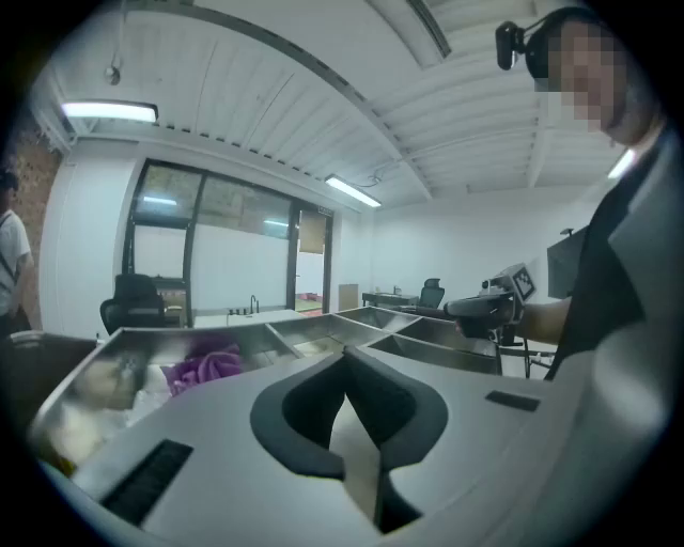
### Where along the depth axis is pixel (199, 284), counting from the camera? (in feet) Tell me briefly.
The distance between the lens and pixel (199, 284) is 6.2 feet.

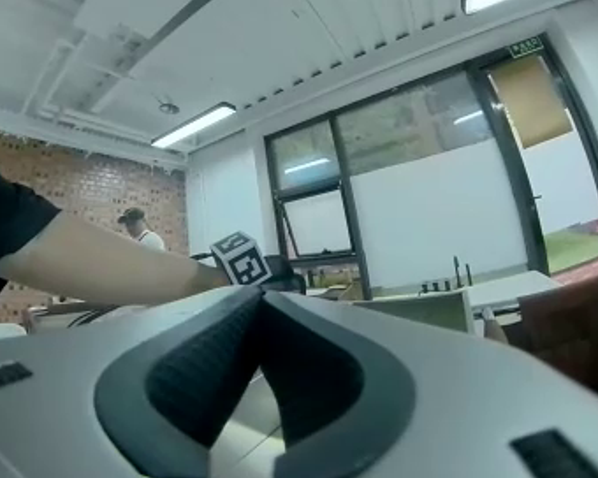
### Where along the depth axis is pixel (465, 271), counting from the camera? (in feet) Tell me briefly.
The distance between the lens and pixel (465, 271) is 7.8 feet.

